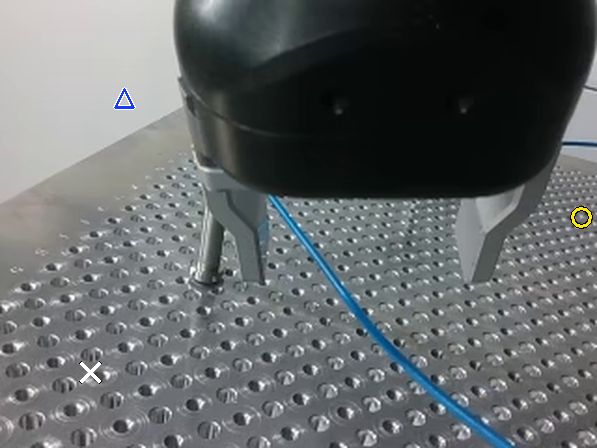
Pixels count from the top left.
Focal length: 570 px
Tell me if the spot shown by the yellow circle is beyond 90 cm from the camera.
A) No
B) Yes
A) No
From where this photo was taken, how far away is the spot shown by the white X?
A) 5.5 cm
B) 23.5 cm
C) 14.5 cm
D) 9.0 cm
B) 23.5 cm
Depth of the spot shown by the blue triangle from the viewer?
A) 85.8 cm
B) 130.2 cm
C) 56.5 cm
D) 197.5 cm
B) 130.2 cm
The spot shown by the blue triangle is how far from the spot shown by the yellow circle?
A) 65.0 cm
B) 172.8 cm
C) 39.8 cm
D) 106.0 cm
D) 106.0 cm
